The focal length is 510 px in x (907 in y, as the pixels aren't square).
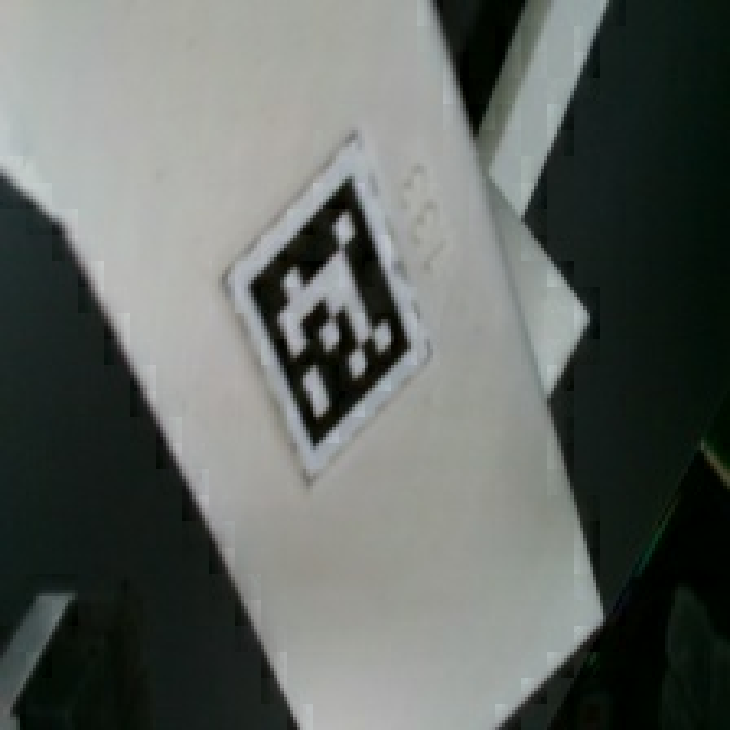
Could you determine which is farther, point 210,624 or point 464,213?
point 210,624

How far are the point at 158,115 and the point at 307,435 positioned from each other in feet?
0.119

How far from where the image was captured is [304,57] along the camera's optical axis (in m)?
0.076

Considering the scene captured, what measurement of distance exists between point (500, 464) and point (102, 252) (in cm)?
6.9

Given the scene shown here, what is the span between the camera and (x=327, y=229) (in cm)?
8.2

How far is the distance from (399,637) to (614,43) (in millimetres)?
217

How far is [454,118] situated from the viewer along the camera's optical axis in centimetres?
8.1

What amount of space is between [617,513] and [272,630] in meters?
0.264

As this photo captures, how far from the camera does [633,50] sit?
0.813 ft

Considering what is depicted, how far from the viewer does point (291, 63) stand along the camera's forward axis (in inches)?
3.00

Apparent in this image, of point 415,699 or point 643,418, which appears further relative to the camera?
point 643,418

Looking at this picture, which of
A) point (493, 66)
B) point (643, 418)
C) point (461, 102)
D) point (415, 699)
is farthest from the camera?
point (643, 418)

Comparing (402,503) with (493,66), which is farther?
(493,66)

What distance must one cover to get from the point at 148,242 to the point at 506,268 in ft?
0.189

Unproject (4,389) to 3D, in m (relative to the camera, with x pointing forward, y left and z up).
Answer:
(0.256, 0.181, -0.008)

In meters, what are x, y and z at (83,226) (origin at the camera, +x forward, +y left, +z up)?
(0.077, 0.043, 0.011)

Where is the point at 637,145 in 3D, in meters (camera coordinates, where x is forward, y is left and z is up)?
(0.257, -0.133, 0.060)

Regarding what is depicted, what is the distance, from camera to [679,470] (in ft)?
0.984

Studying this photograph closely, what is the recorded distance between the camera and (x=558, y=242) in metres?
0.265

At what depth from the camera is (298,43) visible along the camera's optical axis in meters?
0.076

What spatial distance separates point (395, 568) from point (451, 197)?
3.9 cm

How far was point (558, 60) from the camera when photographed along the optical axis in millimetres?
216

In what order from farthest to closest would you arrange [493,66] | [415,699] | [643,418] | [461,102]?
1. [643,418]
2. [493,66]
3. [415,699]
4. [461,102]
